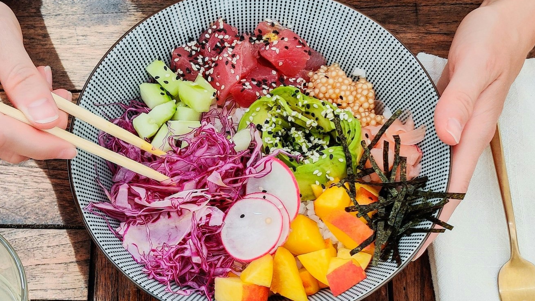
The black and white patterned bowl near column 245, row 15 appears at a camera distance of 46.1 cm.
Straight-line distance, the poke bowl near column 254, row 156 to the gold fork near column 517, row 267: 15.8 cm.
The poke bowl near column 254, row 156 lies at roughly 44.4 cm from the camera.
